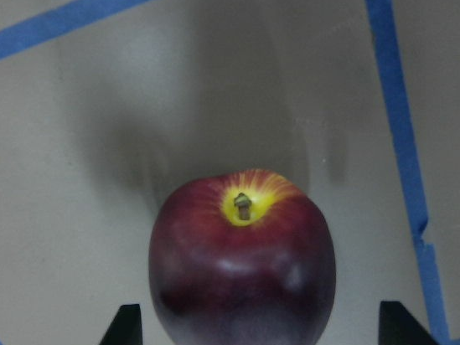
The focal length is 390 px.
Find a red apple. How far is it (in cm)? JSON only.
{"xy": [243, 260], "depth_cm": 13.0}
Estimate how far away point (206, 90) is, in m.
0.167
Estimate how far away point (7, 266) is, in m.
0.199
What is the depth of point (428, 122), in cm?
17.6
